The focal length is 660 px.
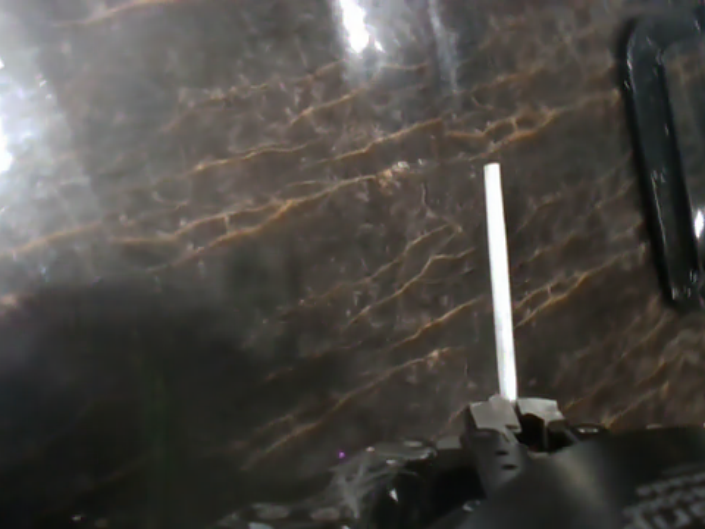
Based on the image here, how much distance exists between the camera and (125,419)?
41.8 cm

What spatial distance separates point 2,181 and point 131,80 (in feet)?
0.30

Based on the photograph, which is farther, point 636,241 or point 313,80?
point 636,241

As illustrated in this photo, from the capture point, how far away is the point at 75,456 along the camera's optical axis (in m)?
0.41

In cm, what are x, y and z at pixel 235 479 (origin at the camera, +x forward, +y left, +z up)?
(45.5, 7.8, -14.5)

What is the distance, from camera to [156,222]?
0.42 m

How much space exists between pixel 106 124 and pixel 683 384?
1.984 ft

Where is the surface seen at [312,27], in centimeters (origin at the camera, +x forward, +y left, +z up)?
(45.6, 2.7, 16.1)

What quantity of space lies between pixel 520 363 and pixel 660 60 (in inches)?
12.71

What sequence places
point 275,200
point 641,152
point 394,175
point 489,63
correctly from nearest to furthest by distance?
point 275,200
point 394,175
point 489,63
point 641,152

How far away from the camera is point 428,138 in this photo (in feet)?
1.66

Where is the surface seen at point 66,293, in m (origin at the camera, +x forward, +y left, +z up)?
(0.397, 0.164, -0.017)

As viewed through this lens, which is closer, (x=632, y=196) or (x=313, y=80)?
(x=313, y=80)

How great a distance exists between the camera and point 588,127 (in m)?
0.59

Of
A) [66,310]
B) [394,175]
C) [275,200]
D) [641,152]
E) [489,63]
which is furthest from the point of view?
[641,152]

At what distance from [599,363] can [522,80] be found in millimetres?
275

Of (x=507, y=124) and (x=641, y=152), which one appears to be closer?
(x=507, y=124)

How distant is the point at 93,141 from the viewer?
39.7 centimetres

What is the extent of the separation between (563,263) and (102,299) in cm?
38.2

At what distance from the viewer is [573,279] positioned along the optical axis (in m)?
0.59

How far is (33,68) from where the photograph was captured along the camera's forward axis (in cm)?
38.0

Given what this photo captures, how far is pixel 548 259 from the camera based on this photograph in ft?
1.90

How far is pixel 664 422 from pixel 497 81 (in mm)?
399
